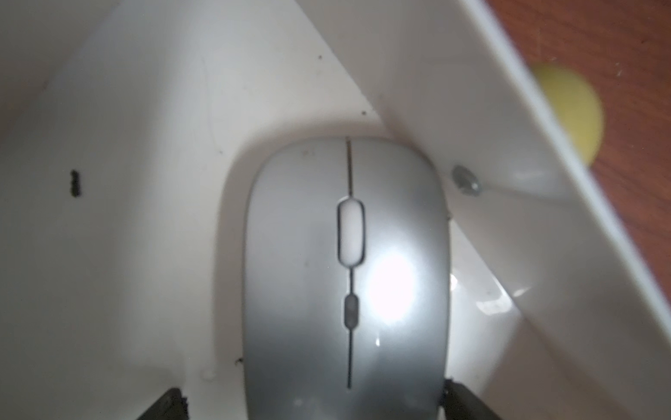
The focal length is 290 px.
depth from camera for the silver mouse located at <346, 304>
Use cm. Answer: 8.6 cm
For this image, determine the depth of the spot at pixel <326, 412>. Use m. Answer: 0.086 m
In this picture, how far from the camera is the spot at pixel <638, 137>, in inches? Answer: 6.3 in
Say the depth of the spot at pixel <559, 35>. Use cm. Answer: 15.1 cm
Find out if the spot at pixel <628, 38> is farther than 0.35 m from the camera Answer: No
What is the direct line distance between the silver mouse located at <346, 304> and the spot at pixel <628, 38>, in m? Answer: 0.181 m
